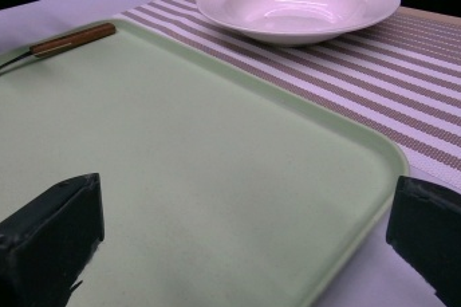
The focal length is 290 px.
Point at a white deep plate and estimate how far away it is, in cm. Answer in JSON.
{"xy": [286, 23], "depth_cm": 32.7}
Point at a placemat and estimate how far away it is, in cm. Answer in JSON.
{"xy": [404, 75], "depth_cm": 24.9}
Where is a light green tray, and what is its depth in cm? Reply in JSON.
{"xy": [248, 180], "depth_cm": 17.8}
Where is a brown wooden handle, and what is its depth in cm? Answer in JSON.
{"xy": [62, 43], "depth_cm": 32.6}
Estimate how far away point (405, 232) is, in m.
0.084
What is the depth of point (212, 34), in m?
0.337
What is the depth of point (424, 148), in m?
0.189
